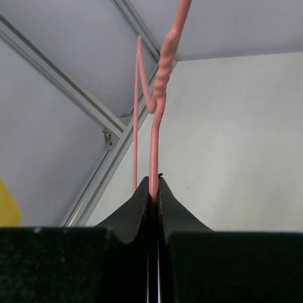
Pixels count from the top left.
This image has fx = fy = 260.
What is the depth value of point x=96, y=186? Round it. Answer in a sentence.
Seen from the camera, point x=96, y=186 lies at a depth of 66 centimeters.
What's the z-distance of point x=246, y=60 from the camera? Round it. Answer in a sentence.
The camera sees point x=246, y=60 at a depth of 64 centimeters.
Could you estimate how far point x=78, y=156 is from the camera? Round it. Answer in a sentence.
Seen from the camera, point x=78, y=156 lies at a depth of 70 centimeters.
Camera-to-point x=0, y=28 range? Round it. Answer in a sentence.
From the viewpoint of this photo, point x=0, y=28 is 47 centimeters away.
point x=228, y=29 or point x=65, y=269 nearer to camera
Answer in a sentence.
Out of point x=228, y=29 and point x=65, y=269, closest to the camera is point x=65, y=269.
